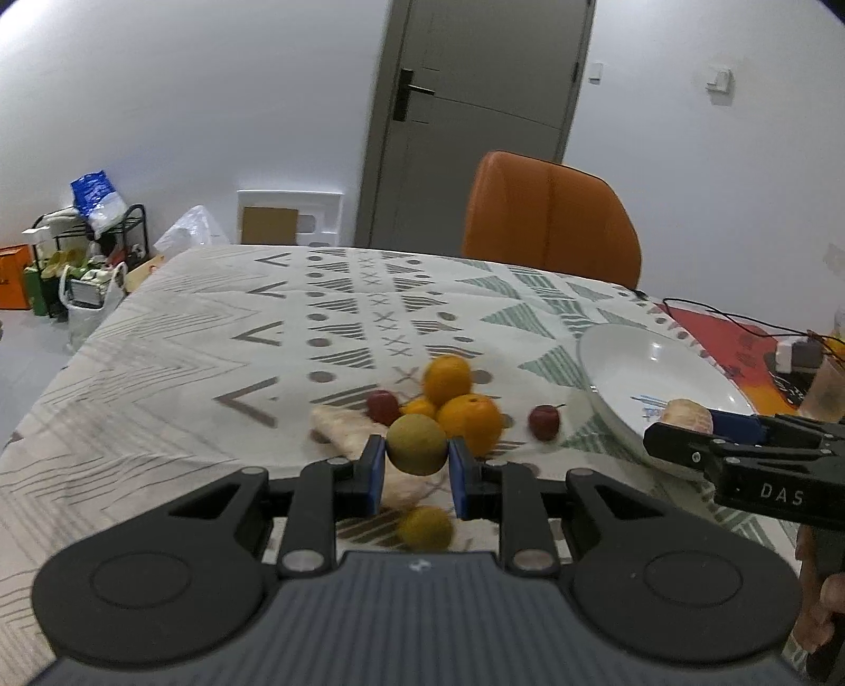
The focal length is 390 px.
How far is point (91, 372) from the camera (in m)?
0.228
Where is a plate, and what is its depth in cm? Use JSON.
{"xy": [634, 369], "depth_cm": 35.2}
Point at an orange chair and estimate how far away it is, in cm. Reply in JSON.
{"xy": [549, 222], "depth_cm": 81.0}
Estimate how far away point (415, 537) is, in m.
0.176
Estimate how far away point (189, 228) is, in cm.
131.4
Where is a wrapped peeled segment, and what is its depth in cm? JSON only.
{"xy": [343, 427], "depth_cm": 22.4}
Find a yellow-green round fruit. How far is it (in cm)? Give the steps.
Position in the image: (416, 442)
Edge pixels: (416, 413), (416, 475)
Size in pixels = 475 - 413 = 62 px
Actual size ≈ 2.3 cm
Distance = focal length × actual size / size in pixels = 390 × 2.3 / 62 = 14.5 cm
